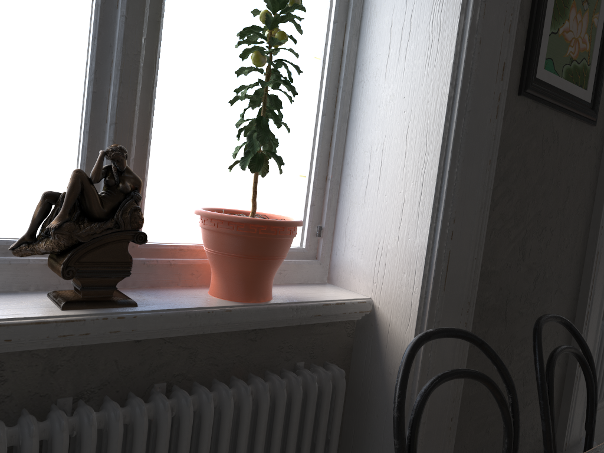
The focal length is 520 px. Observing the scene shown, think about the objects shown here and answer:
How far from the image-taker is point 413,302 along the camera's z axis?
1.38 metres

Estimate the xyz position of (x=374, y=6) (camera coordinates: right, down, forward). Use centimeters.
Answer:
(15, -65, 154)

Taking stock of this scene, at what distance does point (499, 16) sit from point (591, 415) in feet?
3.90

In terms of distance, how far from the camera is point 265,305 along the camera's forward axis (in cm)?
126

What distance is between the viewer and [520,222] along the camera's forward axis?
64.5 inches

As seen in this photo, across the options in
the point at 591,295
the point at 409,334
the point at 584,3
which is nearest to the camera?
the point at 409,334

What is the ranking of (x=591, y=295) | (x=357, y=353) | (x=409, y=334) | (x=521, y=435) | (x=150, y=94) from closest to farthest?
(x=150, y=94) < (x=409, y=334) < (x=357, y=353) < (x=521, y=435) < (x=591, y=295)

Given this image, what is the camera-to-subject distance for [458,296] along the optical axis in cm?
142

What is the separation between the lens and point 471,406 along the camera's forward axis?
160cm

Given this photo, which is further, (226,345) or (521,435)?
(521,435)

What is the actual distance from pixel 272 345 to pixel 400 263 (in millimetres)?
405

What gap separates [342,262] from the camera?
1594mm

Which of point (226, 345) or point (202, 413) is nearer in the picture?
point (202, 413)

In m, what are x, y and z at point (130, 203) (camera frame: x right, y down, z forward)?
(-0.40, -0.05, 1.07)

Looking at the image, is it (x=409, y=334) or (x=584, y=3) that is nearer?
(x=409, y=334)

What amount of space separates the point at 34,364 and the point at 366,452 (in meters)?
0.91

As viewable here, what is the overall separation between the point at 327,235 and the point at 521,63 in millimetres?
762

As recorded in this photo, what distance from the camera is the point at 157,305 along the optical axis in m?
1.11

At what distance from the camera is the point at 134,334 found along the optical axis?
1.07 meters

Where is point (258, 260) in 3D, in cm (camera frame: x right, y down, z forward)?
(-16, 8, 122)

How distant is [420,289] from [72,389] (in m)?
0.83

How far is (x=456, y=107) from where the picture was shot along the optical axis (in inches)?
52.1

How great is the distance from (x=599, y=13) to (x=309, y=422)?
161cm
